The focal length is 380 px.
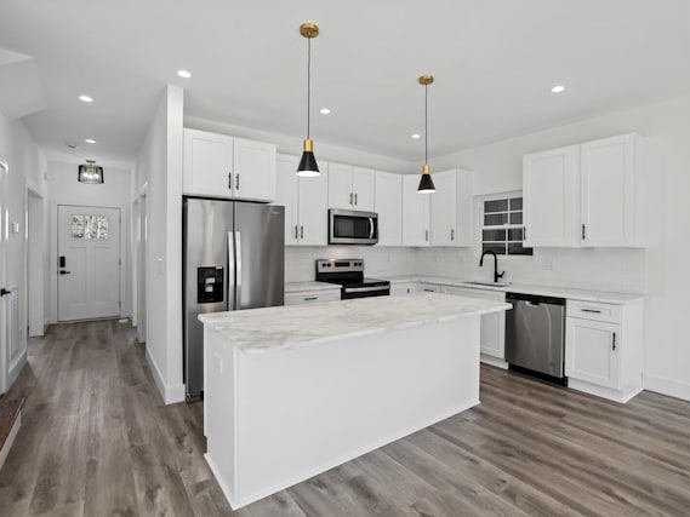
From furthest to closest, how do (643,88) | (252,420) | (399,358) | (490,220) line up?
(490,220) > (643,88) > (399,358) > (252,420)

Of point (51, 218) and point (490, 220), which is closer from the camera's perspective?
point (490, 220)

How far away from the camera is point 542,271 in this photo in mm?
4349

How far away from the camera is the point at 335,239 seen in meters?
4.72

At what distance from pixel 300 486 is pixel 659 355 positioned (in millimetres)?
3454

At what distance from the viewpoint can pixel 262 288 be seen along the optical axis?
3636 mm

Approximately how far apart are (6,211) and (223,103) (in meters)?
2.23

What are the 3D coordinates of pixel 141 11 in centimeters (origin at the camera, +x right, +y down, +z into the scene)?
(-116, -141, 224)

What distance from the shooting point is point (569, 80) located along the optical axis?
3.00 metres

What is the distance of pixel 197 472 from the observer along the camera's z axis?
2307 mm

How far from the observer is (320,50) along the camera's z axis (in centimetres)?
262

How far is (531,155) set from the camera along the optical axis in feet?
13.4

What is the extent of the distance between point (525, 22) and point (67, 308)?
293 inches

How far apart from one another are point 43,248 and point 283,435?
18.0ft

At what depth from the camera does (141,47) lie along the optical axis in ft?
8.70

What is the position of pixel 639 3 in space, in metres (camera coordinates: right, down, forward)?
(1.62, -1.40, 2.05)

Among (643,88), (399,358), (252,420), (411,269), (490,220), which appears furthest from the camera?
(411,269)

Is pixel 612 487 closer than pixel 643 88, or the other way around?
pixel 612 487

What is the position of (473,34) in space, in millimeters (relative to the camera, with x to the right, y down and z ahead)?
(811, -1410, 2390)

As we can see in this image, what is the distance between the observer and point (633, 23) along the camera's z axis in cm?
223

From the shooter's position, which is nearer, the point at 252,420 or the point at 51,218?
the point at 252,420

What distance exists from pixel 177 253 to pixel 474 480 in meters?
2.79

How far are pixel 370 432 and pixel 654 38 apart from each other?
3.12 meters
